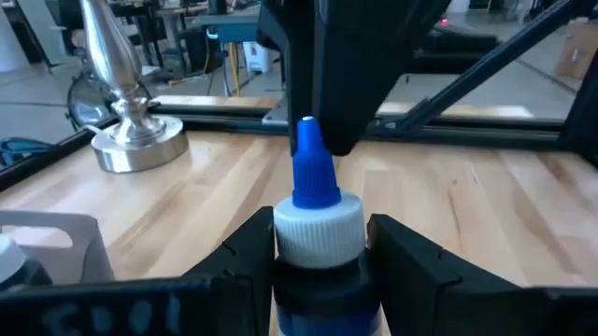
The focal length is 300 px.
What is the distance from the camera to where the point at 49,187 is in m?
0.395

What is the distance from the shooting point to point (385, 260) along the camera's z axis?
83mm

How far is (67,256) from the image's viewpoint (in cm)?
19.1

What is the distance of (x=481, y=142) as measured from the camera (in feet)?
1.373

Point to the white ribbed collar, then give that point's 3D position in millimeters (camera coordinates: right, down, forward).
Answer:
(320, 233), at (5, 17, 83)

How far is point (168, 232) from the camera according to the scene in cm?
31.2

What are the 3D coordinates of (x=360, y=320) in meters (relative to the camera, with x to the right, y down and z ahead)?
(0.016, 0.041, 0.082)

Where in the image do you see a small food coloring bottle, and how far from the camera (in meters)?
[318, 215], 0.085 meters

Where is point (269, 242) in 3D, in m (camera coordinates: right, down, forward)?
(-0.008, 0.018, 0.077)

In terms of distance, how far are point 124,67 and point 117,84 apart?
0.024m

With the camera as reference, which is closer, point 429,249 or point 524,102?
point 429,249

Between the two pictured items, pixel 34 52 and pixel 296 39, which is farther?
pixel 34 52

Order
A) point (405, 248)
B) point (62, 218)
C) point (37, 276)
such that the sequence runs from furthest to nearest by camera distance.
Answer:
point (62, 218) > point (37, 276) > point (405, 248)

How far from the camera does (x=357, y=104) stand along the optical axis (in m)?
0.095

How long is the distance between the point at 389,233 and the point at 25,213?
249mm

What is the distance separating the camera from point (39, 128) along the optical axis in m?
2.752

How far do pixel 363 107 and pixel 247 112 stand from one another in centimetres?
47.7

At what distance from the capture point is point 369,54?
0.090 meters

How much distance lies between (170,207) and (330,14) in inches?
12.64
